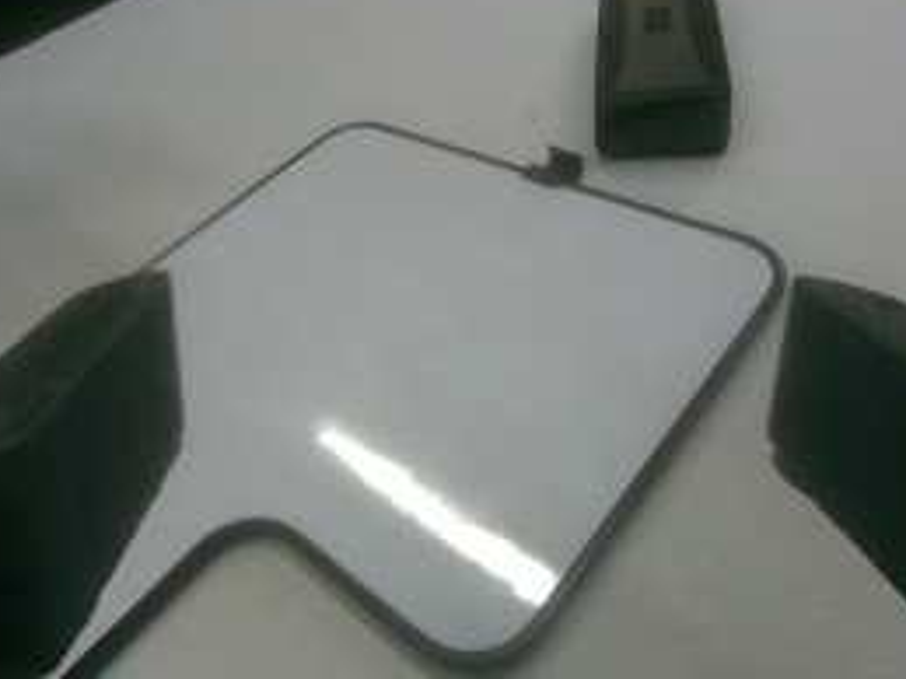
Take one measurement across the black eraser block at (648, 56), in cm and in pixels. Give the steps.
Actual size ≈ 4.7 cm
Opposite edges: (599, 56), (725, 56)
Apparent size = 725 - 599 = 126 px
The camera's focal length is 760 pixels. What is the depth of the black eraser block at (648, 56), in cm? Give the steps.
Distance from the camera = focal length * actual size / apparent size = 760 * 4.7 / 126 = 28.3 cm
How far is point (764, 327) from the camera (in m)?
0.220
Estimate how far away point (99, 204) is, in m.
0.349
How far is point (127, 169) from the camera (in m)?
0.368
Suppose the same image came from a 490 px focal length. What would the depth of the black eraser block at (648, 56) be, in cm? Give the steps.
Distance from the camera = focal length * actual size / apparent size = 490 * 4.7 / 126 = 18.3 cm
